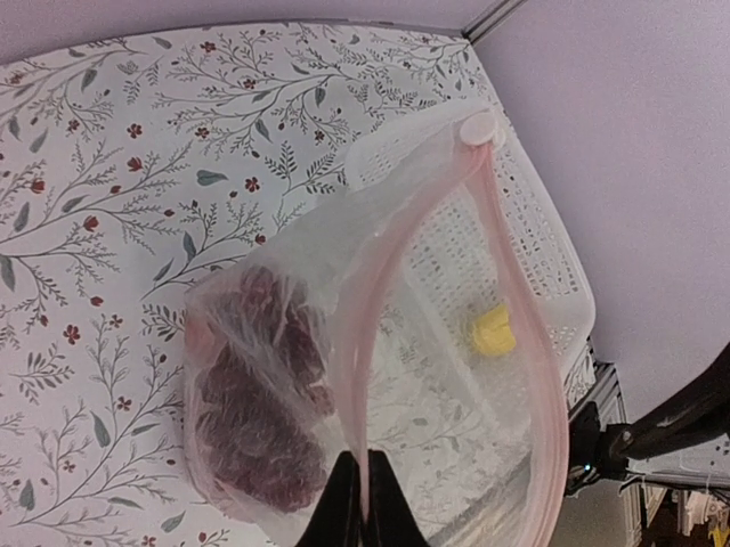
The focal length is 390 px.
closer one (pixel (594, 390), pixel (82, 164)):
pixel (82, 164)
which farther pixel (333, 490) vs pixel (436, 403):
pixel (436, 403)
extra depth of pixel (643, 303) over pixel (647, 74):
13.3 centimetres
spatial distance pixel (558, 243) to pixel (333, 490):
51.2 centimetres
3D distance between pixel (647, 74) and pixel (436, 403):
60.1 centimetres
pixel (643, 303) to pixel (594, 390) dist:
18.7 centimetres
